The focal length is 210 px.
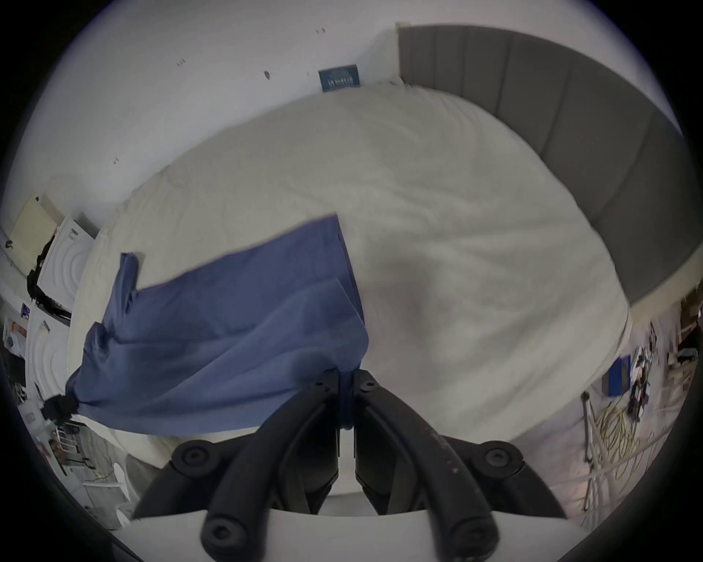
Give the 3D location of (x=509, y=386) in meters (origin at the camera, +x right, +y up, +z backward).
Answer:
(0.154, -0.102, -0.147)

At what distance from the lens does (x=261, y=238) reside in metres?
0.273

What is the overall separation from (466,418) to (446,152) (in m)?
0.390

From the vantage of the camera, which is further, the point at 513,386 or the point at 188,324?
the point at 188,324

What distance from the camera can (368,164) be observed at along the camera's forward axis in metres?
0.308

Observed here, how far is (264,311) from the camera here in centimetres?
22.5

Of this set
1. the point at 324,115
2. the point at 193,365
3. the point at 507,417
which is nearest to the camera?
the point at 507,417

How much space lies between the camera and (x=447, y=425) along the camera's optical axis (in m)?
0.147

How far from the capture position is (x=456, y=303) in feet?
0.641

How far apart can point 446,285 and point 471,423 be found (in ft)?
0.468

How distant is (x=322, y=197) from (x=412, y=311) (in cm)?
20.6

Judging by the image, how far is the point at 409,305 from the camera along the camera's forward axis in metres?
0.203

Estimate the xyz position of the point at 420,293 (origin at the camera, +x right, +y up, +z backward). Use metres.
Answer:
(0.071, -0.012, -0.207)

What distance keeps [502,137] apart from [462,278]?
13.89 inches

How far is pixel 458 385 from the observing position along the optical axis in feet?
0.530

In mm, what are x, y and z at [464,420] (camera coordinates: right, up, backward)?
(103, -127, -145)

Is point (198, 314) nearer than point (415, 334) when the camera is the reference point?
No

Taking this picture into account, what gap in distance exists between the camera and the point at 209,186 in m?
0.384

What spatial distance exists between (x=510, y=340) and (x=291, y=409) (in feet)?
0.688

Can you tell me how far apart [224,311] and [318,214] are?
7.05 inches

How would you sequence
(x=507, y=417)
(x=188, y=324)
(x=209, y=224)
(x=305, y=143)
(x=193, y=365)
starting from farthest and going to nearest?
1. (x=305, y=143)
2. (x=209, y=224)
3. (x=188, y=324)
4. (x=193, y=365)
5. (x=507, y=417)

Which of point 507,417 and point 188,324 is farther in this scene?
point 188,324

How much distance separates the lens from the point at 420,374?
0.569 ft
